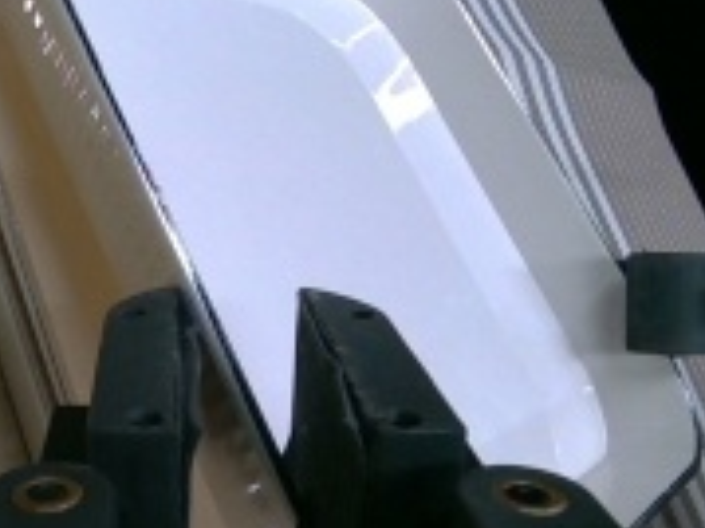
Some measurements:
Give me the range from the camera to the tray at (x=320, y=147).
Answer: 19.7cm
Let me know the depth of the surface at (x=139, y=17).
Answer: 18.1cm
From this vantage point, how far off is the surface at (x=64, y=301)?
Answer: 10.4cm
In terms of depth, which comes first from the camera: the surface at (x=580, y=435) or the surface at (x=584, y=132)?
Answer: the surface at (x=580, y=435)
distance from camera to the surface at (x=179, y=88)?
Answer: 17.9cm
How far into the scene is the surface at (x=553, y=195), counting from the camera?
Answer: 22.5cm
